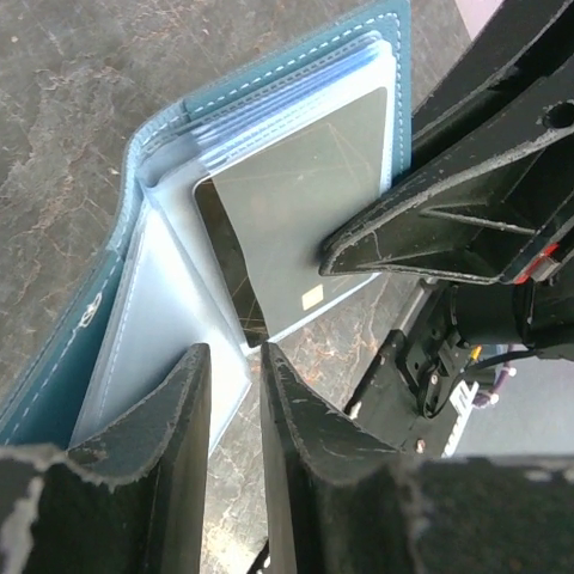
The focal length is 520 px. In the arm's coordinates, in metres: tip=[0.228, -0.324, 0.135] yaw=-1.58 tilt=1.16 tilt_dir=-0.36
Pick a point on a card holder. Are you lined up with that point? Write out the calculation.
Card holder: at (103, 361)
Where the gripper would land, going straight down: (213, 354)
Gap right in the image ≈ -0.048 m
Gap up in the image ≈ -0.002 m
Image right, in the arm's axes = (cos(yaw), sin(yaw)) = (cos(-1.58), sin(-1.58)) = (-0.009, -1.000)
Image up, in the arm's axes = (-sin(yaw), cos(yaw)) = (1.000, -0.009)
Move = gap right * image right + gap up * image up = -0.048 * (-0.009, -1.000) + (-0.002) * (1.000, -0.009) = (-0.002, 0.048) m
Goal = tip + move = (0.228, -0.324) + (-0.002, 0.048) = (0.226, -0.276) m
Distance to move = sqrt((-0.002)^2 + 0.048^2) = 0.048 m
Lined up (within 0.02 m)? 0.048 >= 0.02, so no
